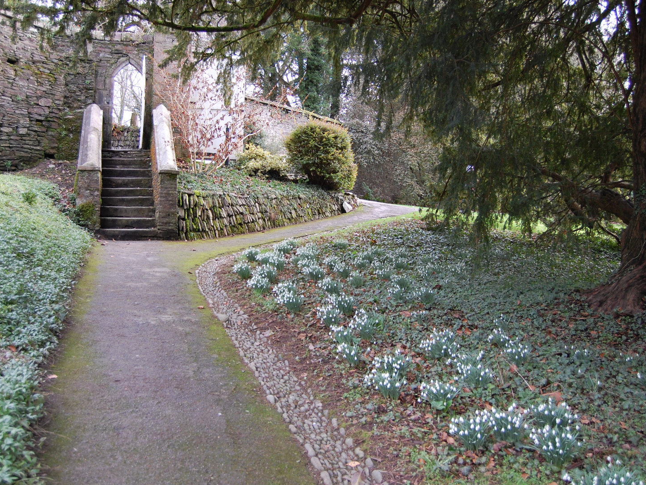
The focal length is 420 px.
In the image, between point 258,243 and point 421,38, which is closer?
point 421,38

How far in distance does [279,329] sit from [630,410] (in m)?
2.99

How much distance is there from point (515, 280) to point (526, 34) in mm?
3108

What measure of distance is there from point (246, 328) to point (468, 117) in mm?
3142

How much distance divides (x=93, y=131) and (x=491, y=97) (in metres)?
8.78

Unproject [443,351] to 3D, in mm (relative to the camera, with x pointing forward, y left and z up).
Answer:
(3532, -999, -905)

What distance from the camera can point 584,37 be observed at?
5.01 meters

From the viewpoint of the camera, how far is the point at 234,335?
14.4 ft

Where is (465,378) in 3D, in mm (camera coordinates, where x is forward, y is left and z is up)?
(3163, -1052, -1008)

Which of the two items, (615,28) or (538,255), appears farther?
(538,255)

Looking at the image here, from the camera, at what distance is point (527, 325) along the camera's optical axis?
4.07 metres

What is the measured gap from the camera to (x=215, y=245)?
8558 mm

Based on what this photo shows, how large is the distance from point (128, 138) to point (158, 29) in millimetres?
12343

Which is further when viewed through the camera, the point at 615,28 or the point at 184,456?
the point at 615,28

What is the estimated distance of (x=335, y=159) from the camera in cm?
1329

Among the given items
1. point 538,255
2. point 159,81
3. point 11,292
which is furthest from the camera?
point 159,81

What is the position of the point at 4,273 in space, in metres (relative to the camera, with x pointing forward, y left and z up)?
(3.66, 2.83, -0.28)

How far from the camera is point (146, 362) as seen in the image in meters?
3.49

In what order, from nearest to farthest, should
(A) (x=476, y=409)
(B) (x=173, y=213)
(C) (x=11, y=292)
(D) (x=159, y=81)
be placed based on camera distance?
(A) (x=476, y=409)
(C) (x=11, y=292)
(B) (x=173, y=213)
(D) (x=159, y=81)

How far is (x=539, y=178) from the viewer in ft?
16.7

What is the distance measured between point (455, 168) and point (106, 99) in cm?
1142

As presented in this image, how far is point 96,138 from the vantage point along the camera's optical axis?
9692 mm

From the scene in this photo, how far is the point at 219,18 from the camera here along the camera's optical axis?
21.0 ft
